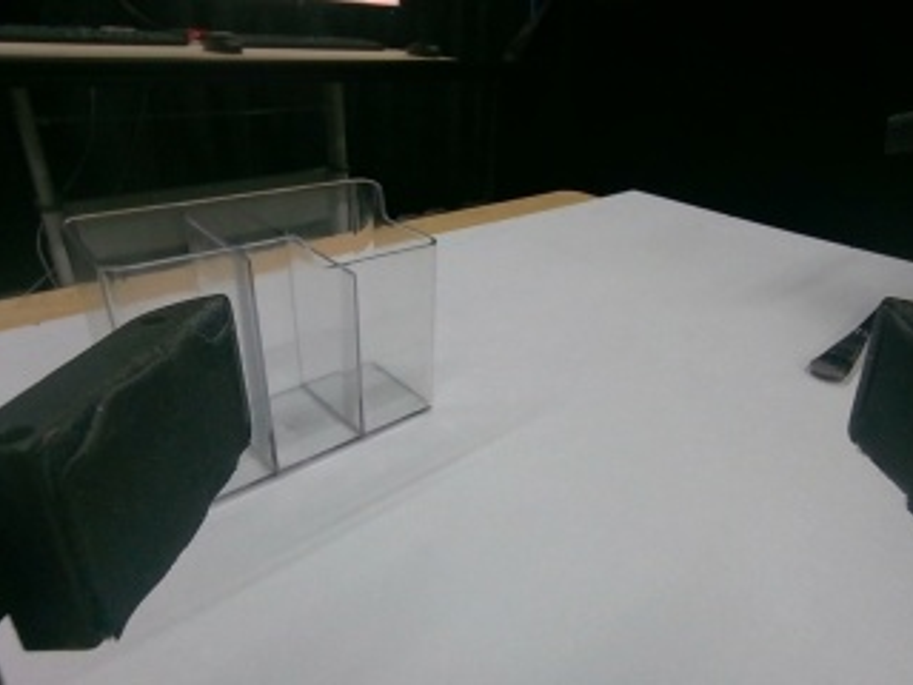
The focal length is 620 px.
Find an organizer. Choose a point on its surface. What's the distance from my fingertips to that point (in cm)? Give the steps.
Where the fingertips would meet: at (535, 316), depth ≈ 10.8 cm
Organizer: at (320, 269), depth ≈ 22.9 cm
Forward = object depth - fingertip depth = 22.9 - 10.8 = 12.1 cm
Right of the fingertips ≈ -7.4 cm
Down from the fingertips ≈ -2.3 cm
Straight-line distance = √(forward² + right² + down²) = √(12.1² + (-7.4)² + (-2.3)²) = 14.4 cm
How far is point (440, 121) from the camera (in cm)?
261.4
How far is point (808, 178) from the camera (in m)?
0.986
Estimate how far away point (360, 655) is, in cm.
18.6
